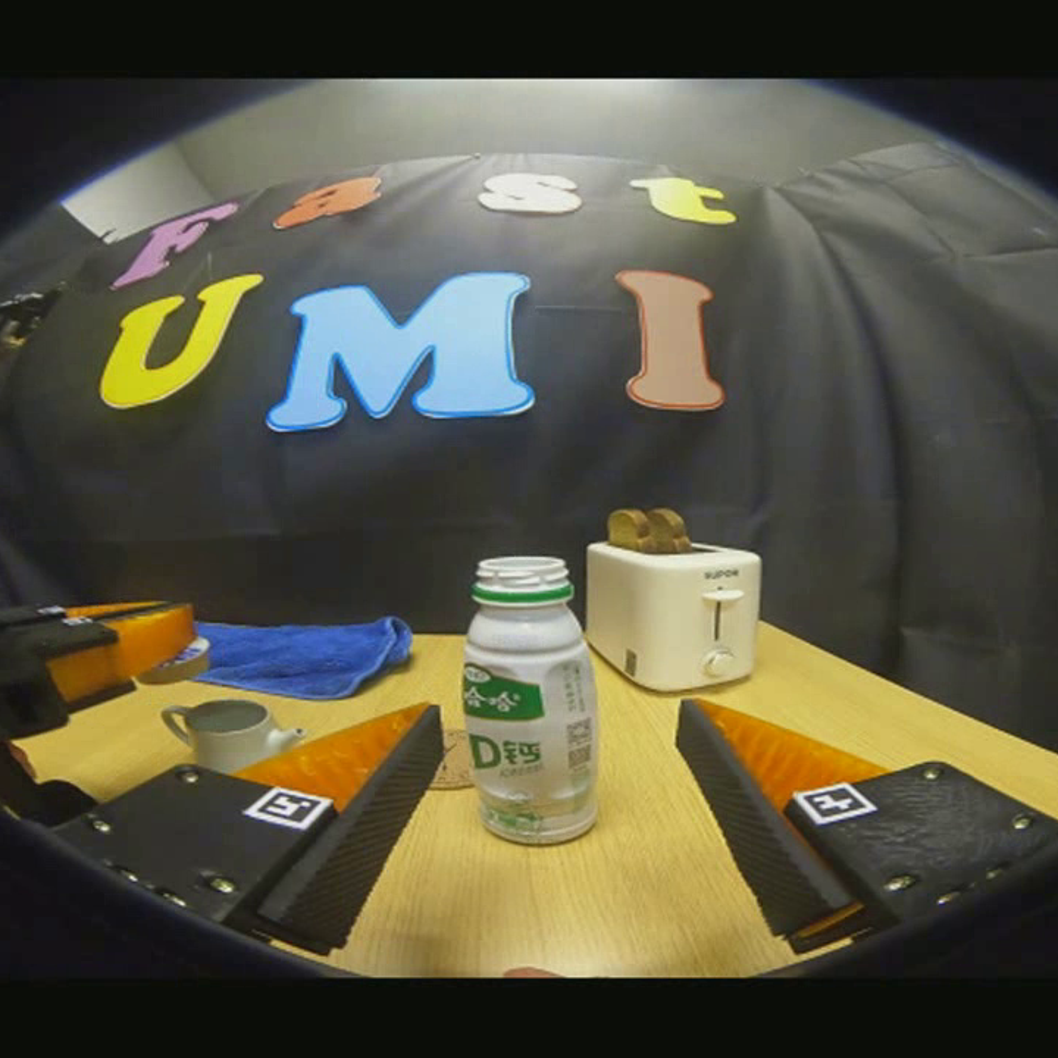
- Check whether the bottle measures more than 10 centimeters from side to side.
- no
- how far between the white toaster at column 675, row 604 and the round coaster at column 451, row 773
Measure in centimetres.
- 24.4 centimeters
- Say the depth of the white toaster. Measure in centimetres.
- 37.8 centimeters
